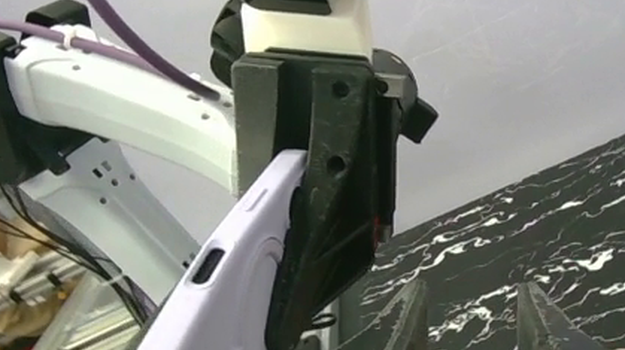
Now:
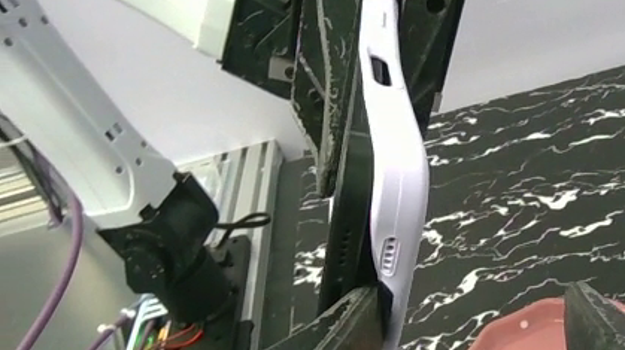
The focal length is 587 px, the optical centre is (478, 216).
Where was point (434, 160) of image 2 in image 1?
[478, 241]
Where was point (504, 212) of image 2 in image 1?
[547, 280]
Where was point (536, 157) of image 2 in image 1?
[571, 224]
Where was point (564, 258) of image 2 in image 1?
[607, 315]
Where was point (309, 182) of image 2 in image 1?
[367, 281]
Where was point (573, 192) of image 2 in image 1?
[609, 252]
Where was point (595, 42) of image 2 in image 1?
[614, 109]
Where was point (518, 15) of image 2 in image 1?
[536, 98]
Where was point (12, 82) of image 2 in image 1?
[112, 229]
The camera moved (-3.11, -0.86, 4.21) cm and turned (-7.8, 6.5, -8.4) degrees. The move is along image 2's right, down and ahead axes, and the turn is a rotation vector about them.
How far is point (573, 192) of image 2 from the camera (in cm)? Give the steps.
Match in image 1: (609, 252)
Lens distortion: small
With the camera's turn undone = (609, 252) rotated by (7.8, -6.5, 8.4) degrees = (540, 186)
Shift in x = 540 − 573 = -33 px
Pixels from centre = 540 − 478 = 62 px
Depth = (focal length × move right − pixels from centre × move ahead) ÷ shift = (587 × (-3.11) − 62 × 4.21) ÷ (-33) = (-1825.57 − 261.02) ÷ (-33) = -2086.59 ÷ (-33) = 63.2 cm
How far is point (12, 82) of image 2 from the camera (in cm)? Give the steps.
Match in image 1: (112, 229)
Lens distortion: too large to triangulate
Estimated depth ≈ 39.2 cm
